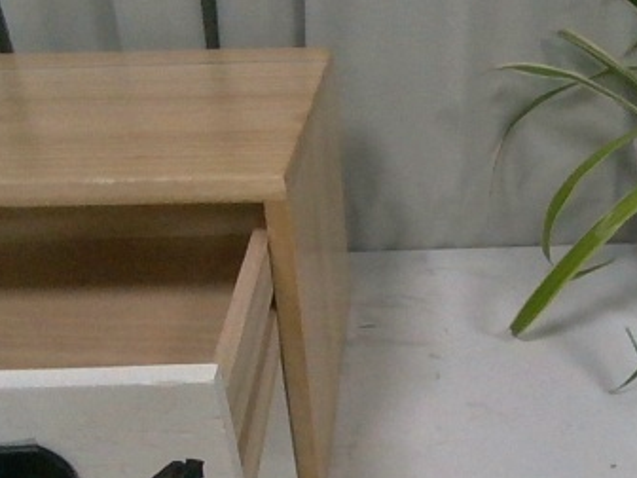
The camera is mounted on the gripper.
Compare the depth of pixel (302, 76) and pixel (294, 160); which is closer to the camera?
pixel (294, 160)
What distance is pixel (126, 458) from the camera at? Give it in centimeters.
25.4 centimeters
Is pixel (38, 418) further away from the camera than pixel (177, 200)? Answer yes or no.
no
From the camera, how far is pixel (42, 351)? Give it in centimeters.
37.8 centimeters
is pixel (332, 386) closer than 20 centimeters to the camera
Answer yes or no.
no
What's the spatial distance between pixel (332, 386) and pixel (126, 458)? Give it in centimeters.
24.4 centimeters
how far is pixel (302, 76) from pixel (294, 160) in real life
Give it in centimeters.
14.5 centimeters
